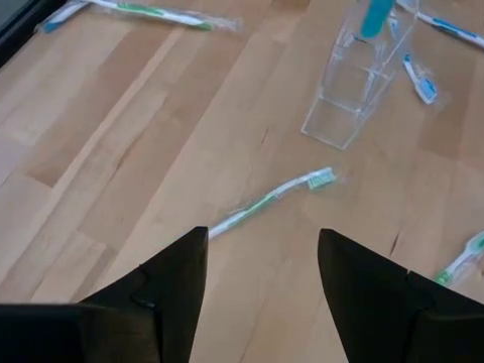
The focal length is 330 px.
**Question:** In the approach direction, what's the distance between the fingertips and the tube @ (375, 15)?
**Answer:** 25.0 centimeters.

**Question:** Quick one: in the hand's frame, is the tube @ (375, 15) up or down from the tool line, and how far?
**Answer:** 10.2 centimeters up.

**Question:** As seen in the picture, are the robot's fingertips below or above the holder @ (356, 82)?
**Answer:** Below.

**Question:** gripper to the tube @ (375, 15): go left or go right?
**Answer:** Right.

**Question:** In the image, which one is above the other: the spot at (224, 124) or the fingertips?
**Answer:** The spot at (224, 124).

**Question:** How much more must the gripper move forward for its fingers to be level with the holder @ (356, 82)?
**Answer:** 32.4 centimeters.

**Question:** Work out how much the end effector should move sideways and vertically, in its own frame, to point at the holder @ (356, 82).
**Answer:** 14.2 centimeters to the right, 3.7 centimeters up.

